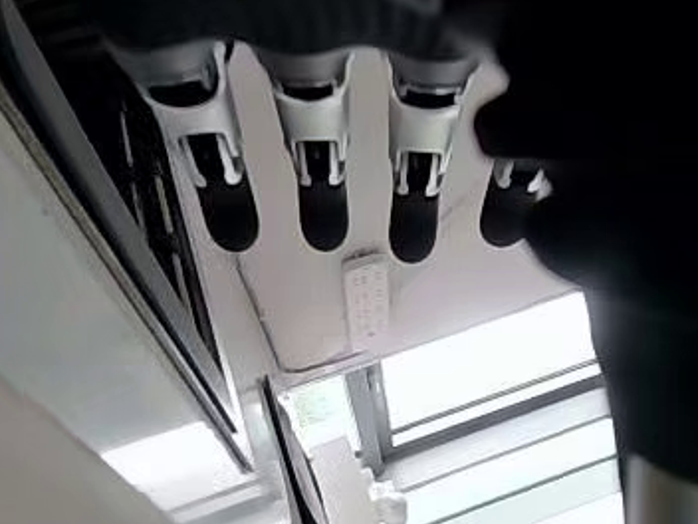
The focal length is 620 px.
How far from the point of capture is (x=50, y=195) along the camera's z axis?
5.92 inches

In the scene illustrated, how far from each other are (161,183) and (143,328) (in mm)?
274

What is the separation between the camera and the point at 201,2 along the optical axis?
81 millimetres

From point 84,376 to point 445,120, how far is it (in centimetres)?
10.7

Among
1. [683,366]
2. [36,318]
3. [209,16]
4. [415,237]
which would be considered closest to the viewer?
[683,366]

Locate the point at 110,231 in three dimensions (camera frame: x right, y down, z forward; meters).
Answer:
(-0.067, -0.007, 0.187)

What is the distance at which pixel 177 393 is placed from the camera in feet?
0.779

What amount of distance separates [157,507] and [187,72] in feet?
0.451

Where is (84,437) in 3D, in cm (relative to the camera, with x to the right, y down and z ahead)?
(-6.4, 4.3, 15.3)

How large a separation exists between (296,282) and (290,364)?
202mm

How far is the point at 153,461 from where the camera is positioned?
0.641ft

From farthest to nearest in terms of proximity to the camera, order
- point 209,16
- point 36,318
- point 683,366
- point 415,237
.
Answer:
point 415,237
point 36,318
point 209,16
point 683,366

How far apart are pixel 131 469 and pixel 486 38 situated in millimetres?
160

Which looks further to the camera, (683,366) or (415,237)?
(415,237)

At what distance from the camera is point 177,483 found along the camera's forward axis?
0.217m

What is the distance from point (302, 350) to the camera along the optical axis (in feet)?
3.521

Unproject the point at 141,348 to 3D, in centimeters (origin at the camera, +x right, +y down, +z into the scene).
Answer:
(-6.5, 2.8, 20.1)

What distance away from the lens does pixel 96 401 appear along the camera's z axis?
0.534 ft

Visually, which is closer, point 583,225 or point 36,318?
point 583,225

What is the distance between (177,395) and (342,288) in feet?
2.489

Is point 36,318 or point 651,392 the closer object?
point 651,392

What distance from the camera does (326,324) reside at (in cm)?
104.6

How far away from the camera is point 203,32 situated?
0.283 feet
